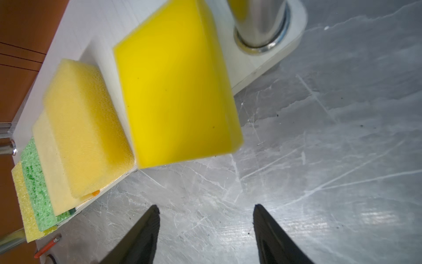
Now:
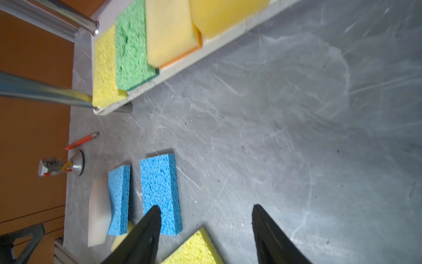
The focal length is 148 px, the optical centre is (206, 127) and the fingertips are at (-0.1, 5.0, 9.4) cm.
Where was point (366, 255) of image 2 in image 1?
out of view
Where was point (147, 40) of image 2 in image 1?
[48, 189]
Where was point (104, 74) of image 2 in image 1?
[27, 211]
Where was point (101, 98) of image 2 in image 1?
[32, 235]
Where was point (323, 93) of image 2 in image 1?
[223, 181]
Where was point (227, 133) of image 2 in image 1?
[165, 225]
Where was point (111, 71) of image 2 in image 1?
[33, 210]
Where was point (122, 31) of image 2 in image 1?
[29, 173]
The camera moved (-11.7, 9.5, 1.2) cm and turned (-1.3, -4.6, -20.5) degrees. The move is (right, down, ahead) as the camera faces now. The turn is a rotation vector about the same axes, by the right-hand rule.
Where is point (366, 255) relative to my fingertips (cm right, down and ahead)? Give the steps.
In image 1: out of view, so can't triangulate
Estimated depth ≈ 13.7 cm
Right of the camera ≈ 14.8 cm
Down from the camera ≈ 11.1 cm
Offset = (right, down, depth) - fingertips = (14.8, 11.1, 13.7) - (-0.1, 5.0, 9.4) = (14.9, 6.1, 4.3) cm
Between the fingers? no
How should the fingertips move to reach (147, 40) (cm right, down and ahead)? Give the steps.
In image 1: (48, 189)
Lens distortion: small, but non-square pixels can throw off triangulation
Estimated depth ≈ 18.8 cm
Right of the camera ≈ -7.4 cm
Down from the camera ≈ -10.4 cm
Offset = (right, down, depth) - fingertips = (-7.4, -10.4, 18.8) - (-0.1, 5.0, 9.4) = (-7.3, -15.4, 9.4) cm
Between the fingers? no
